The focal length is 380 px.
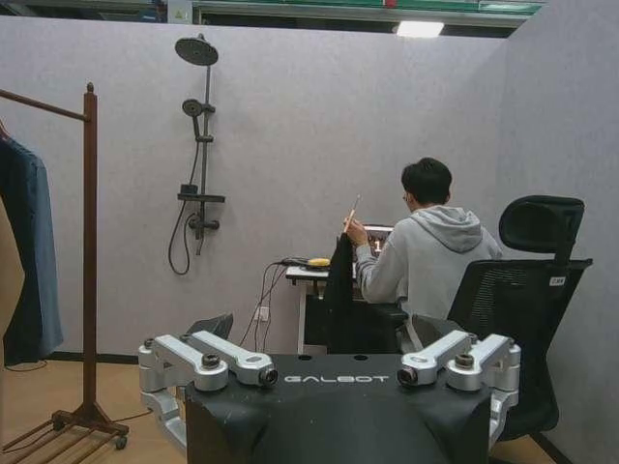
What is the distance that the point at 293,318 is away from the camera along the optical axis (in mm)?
2319

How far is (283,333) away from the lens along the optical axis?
2327 mm

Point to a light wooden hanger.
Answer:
[353,207]

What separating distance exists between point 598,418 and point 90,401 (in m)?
2.020

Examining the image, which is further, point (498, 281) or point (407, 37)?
point (407, 37)

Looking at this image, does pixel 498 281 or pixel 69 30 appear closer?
pixel 498 281

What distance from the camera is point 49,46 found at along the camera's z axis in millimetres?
2300

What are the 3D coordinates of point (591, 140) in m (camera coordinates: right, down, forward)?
(1.142, -0.375, 1.483)

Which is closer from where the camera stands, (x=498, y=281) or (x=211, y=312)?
(x=498, y=281)

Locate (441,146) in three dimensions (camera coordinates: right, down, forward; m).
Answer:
(0.815, -0.526, 2.238)

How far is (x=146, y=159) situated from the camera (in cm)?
230.2

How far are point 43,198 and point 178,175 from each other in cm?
122.0

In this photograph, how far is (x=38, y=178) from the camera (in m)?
1.081

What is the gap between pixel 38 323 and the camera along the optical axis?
3.457 feet

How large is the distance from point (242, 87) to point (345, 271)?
1402mm

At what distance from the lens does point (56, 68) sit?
230.3cm

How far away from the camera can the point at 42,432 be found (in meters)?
1.670

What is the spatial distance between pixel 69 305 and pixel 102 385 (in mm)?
626
